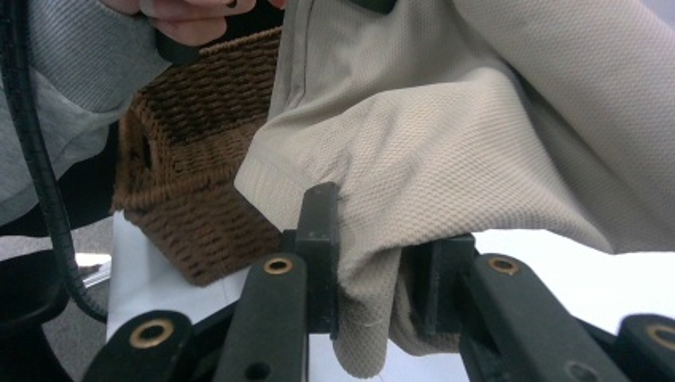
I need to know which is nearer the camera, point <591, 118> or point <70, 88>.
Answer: Point <591, 118>.
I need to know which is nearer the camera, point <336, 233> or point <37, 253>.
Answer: Point <336, 233>.
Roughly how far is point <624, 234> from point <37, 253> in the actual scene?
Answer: 47.2 centimeters.
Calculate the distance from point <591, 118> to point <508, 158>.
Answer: 2.3 centimeters.
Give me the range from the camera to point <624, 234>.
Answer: 8.8 centimeters.
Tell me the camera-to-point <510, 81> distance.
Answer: 9.1 centimeters.
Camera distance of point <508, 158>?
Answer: 8.1 centimeters.
